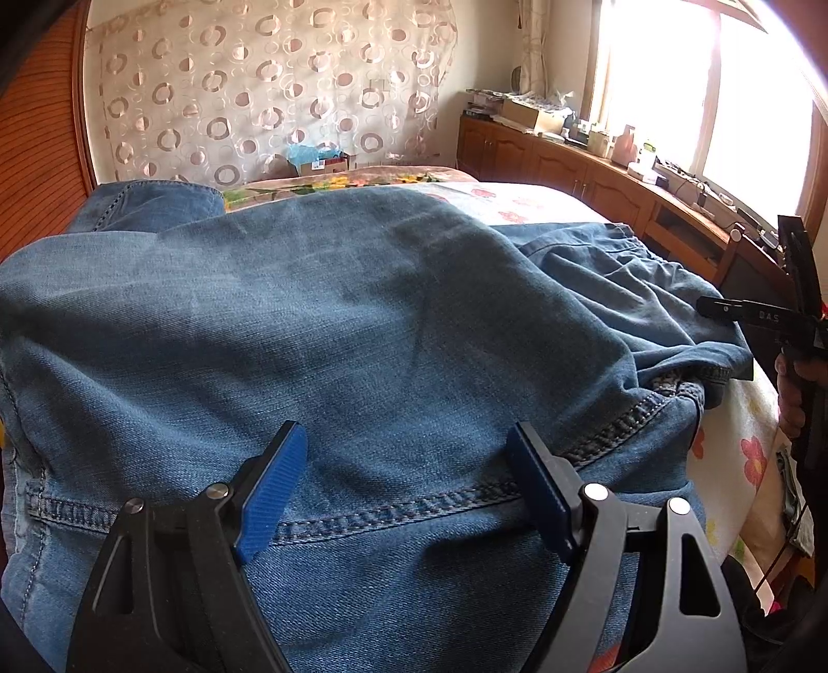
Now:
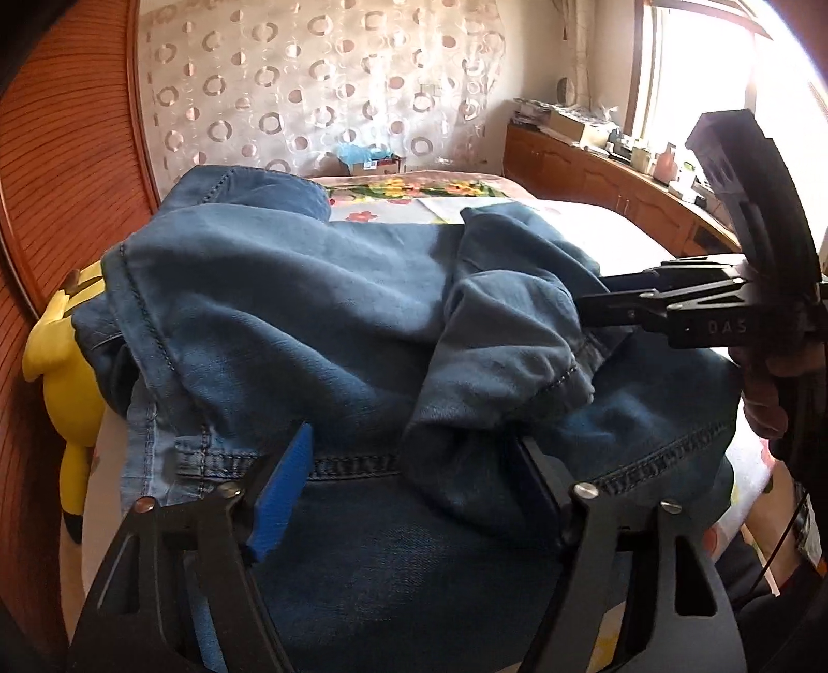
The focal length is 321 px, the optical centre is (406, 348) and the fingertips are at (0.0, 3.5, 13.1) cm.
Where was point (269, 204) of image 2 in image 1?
[145, 220]
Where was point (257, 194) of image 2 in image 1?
[141, 210]
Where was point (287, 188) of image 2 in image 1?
[171, 199]
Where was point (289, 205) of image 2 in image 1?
[168, 217]
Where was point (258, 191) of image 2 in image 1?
[144, 206]
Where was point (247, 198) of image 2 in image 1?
[130, 216]
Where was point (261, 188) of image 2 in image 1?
[148, 202]
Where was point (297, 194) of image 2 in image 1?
[181, 204]
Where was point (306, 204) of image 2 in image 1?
[188, 214]
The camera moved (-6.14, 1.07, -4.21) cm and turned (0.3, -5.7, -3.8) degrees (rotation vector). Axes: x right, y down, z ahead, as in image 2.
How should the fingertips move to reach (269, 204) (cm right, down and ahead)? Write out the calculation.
Same point in image 1: (145, 220)
Lens distortion: too large to triangulate
Depth by eye ≈ 24.6 cm
Right of the camera ≈ -12.2 cm
Down from the camera ≈ -12.8 cm
From the fingertips = (right, down, depth) − fingertips = (-12.2, -12.8, 24.6) − (0.0, 3.5, 13.1) = (-12.2, -16.3, 11.5) cm
If I closed now, would that point be between the fingertips? no
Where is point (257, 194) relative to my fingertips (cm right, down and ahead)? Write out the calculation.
Same point in image 1: (141, 210)
Lens distortion: too large to triangulate
Depth by eye ≈ 25.1 cm
Right of the camera ≈ -13.8 cm
Down from the camera ≈ -14.3 cm
From the fingertips = (right, down, depth) − fingertips = (-13.8, -14.3, 25.1) − (0.0, 3.5, 13.1) = (-13.8, -17.8, 12.0) cm
If I closed now, would that point be between the fingertips? no
